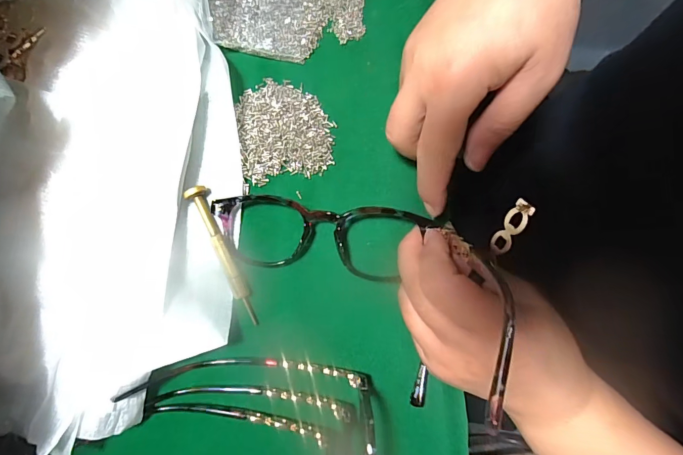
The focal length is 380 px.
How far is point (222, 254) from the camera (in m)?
0.237
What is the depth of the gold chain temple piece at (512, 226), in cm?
19.2
